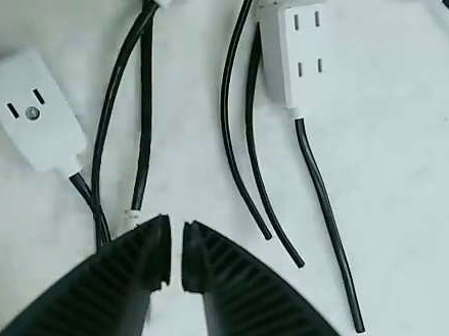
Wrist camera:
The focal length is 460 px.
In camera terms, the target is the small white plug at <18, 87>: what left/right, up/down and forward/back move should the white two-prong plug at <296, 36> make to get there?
Left 4.7 in, then down 1.0 in, then back 0.7 in

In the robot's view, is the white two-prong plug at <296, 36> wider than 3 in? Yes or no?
No

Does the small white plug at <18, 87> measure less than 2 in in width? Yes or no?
Yes

